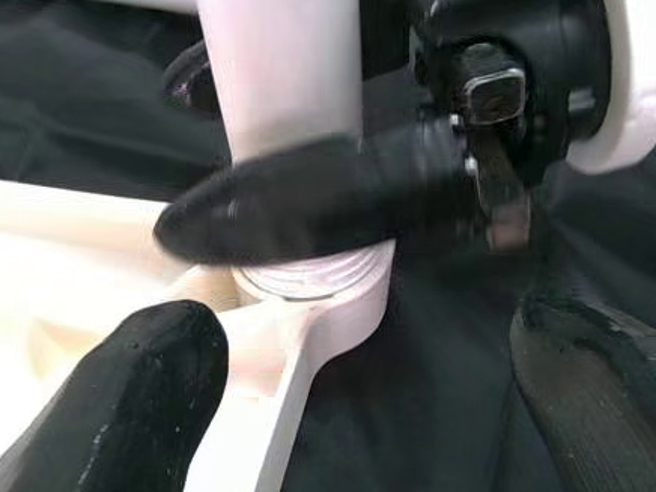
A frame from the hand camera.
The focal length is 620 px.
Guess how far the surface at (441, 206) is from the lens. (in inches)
5.2 in
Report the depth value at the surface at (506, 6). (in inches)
5.4 in
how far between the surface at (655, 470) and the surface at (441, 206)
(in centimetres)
7.5 cm
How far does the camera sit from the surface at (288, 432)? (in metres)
0.184 m
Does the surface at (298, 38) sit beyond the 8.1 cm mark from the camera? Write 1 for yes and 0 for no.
1
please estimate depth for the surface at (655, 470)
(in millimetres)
64 mm
